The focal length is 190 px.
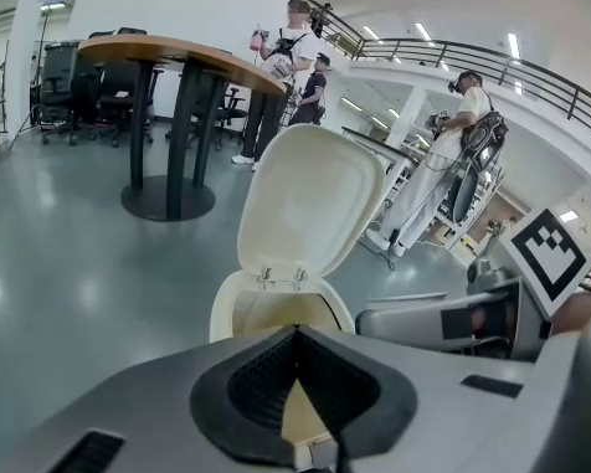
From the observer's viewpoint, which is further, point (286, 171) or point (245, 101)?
point (245, 101)

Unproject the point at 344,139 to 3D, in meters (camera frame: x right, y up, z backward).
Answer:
(0.056, 0.110, -0.197)

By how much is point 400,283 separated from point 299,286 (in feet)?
3.91

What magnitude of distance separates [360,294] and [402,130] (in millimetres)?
3514

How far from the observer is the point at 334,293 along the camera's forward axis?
12.84 inches

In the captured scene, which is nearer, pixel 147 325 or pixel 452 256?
pixel 147 325

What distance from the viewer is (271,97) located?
1533mm

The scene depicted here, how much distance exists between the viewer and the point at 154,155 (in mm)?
1315

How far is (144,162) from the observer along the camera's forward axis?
1184mm

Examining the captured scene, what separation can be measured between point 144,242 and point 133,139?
586mm

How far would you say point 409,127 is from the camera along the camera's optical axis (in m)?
2.98

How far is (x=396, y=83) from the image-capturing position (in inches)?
117.89

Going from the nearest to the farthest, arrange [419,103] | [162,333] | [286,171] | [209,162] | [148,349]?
[286,171] → [148,349] → [162,333] → [209,162] → [419,103]

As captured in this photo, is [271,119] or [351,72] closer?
[271,119]

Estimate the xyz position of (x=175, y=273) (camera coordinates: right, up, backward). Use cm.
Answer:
(-46.4, -14.4, -64.7)

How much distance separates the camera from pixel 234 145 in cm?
225.6

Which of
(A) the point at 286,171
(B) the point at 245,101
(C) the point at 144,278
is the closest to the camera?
(A) the point at 286,171

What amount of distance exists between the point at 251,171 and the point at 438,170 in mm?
1587

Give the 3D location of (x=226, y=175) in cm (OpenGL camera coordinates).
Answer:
(-57.3, 51.0, -147.4)

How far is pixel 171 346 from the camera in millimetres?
455

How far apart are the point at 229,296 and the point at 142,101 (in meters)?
1.08

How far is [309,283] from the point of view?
0.33 m

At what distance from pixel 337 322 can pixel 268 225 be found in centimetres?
20.3
